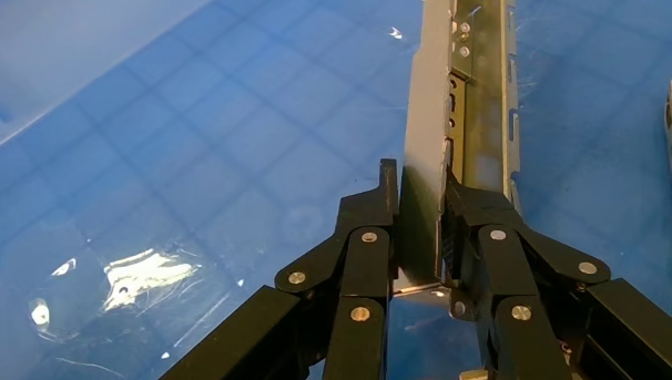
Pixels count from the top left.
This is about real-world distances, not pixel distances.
The distance from point (34, 45) to point (583, 328) is eleven inches.
The distance from point (33, 158) to point (235, 123) is four inches.
The distance from point (457, 228) to point (111, 368) is five inches.
Weighing point (34, 45) against point (641, 276) for camera distance, the nearer is point (641, 276).
Along the camera's viewing axis, point (457, 228) is five inches out.
From the lens, point (235, 123) is about nine inches away.
In this photo, of point (583, 328) and point (111, 368), the more distant one is point (111, 368).
